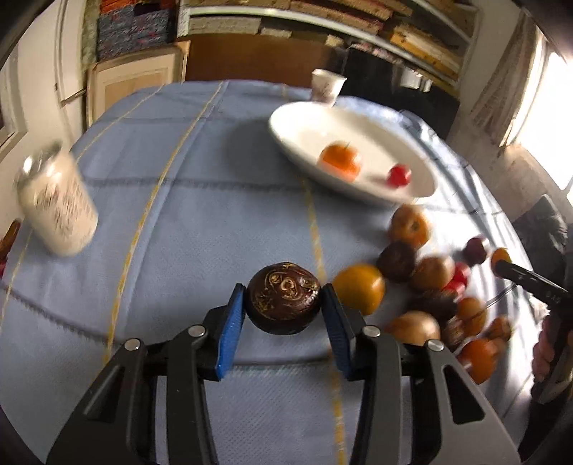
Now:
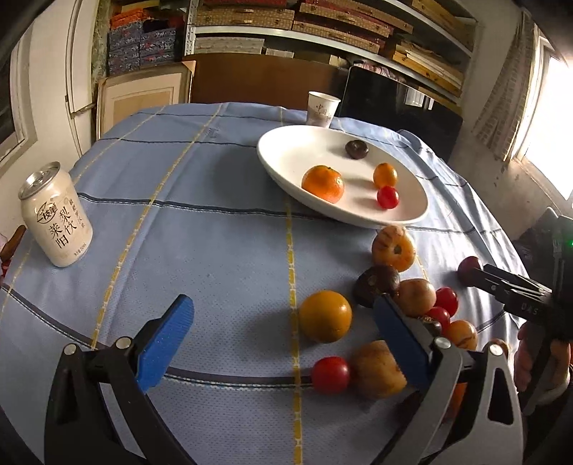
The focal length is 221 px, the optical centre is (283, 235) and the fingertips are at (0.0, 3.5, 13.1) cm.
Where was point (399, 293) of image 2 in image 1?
[422, 268]
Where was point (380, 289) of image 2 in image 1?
[403, 265]
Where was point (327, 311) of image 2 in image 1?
[363, 286]
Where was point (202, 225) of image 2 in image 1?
[219, 203]
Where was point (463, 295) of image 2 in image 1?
[471, 272]
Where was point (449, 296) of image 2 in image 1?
[462, 272]
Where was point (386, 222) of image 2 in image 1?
[400, 200]
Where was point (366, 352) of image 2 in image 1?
[399, 324]
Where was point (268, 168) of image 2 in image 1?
[281, 145]
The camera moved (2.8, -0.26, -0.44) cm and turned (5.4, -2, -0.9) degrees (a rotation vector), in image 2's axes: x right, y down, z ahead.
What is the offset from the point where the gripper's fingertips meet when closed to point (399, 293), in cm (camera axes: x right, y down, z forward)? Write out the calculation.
In image 1: (422, 268)
Lens distortion: too large to triangulate
Depth ≈ 15.7 cm
Right of the camera ≈ 9.4 cm
Down from the camera ≈ 4.7 cm
From the fingertips = (right, down, depth) - fingertips = (9.4, 4.7, 15.7) - (0.0, 3.5, 13.1) = (9.4, 1.2, 2.6) cm
Between the fingers? no
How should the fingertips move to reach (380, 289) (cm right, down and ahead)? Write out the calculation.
In image 1: (403, 265)
Lens distortion: too large to triangulate
Depth ≈ 15.6 cm
Right of the camera ≈ 7.5 cm
Down from the camera ≈ 4.2 cm
From the fingertips = (right, down, depth) - fingertips = (7.5, 4.2, 15.6) - (0.0, 3.5, 13.1) = (7.5, 0.7, 2.5) cm
Between the fingers? no
